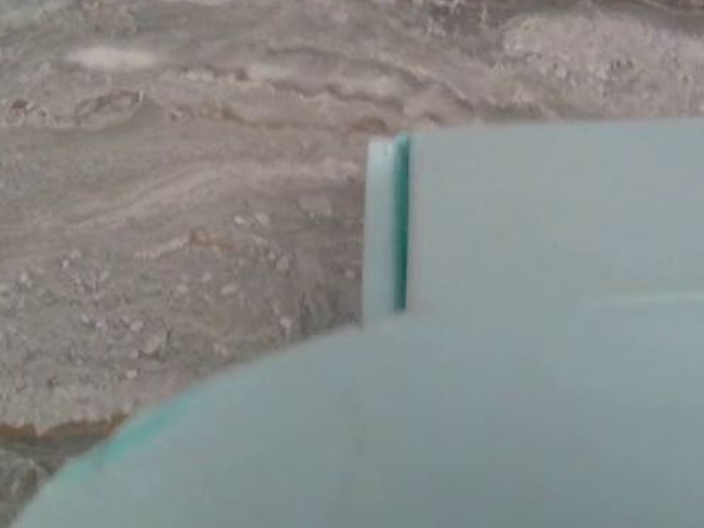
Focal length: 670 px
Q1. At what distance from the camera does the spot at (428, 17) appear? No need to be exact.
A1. Approximately 24 cm

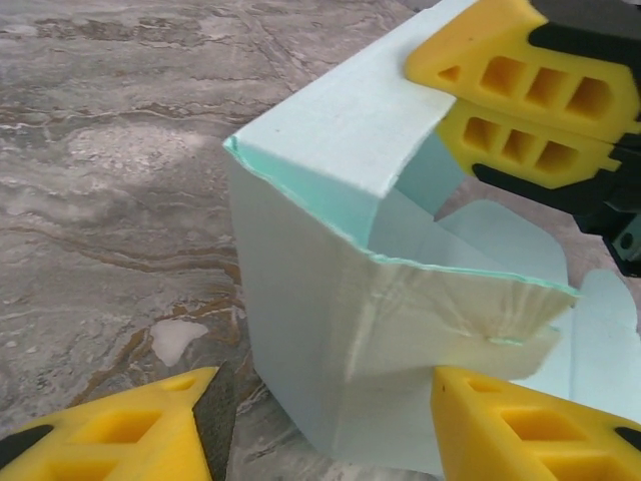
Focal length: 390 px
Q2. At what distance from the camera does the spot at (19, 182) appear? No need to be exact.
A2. Approximately 18 cm

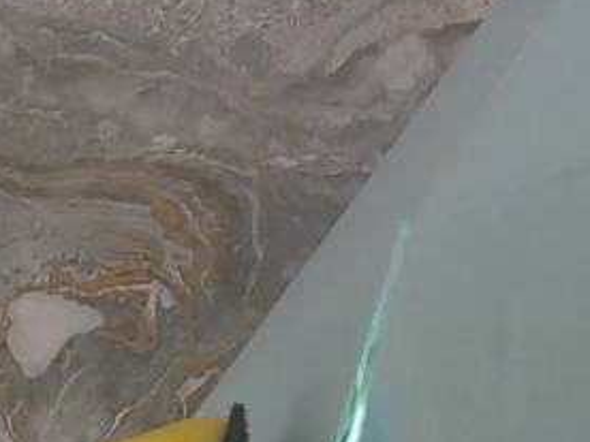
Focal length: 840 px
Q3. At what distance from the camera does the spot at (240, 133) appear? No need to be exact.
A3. Approximately 23 cm

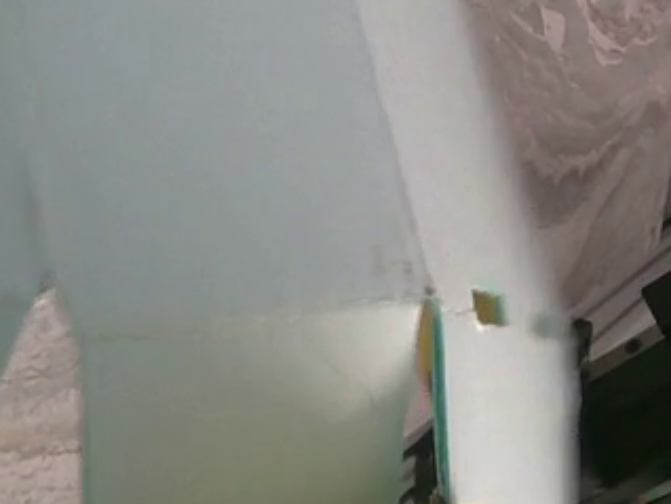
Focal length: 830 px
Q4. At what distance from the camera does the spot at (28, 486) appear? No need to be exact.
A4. Approximately 27 cm

